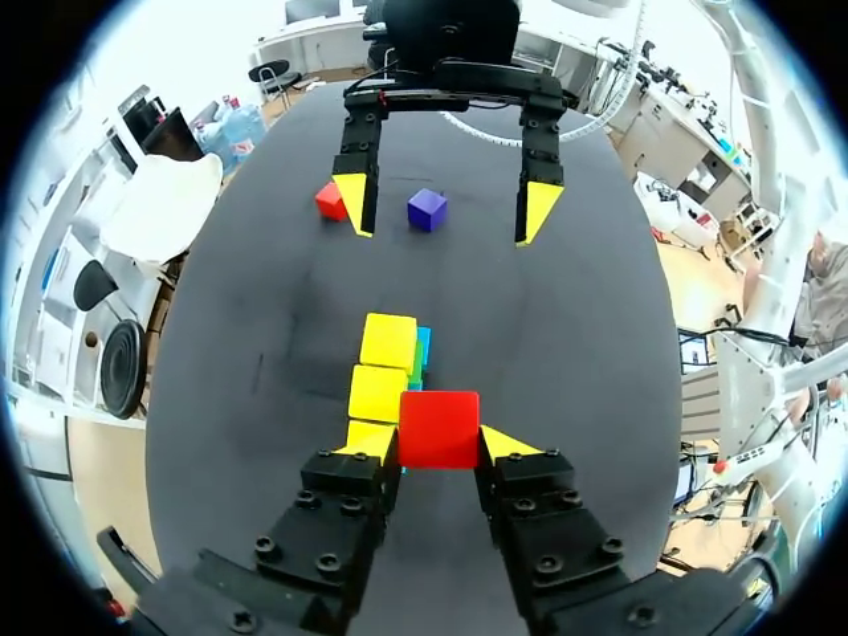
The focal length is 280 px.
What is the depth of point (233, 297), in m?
0.254
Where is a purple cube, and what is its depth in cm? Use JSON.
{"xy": [428, 206], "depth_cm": 26.8}
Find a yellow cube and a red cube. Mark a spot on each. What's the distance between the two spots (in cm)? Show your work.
Yellow cube: at (390, 337), depth: about 16.3 cm
Red cube: at (440, 420), depth: about 10.8 cm
Difference across the image: about 4.2 cm
Depth difference = 16.3 - 10.8 = 5.5 cm
Straight-line distance = sqrt(difference across the image^2 + depth difference^2) = sqrt(4.2^2 + 5.5^2) = 6.9 cm
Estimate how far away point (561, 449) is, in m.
0.228
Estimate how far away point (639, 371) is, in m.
0.259
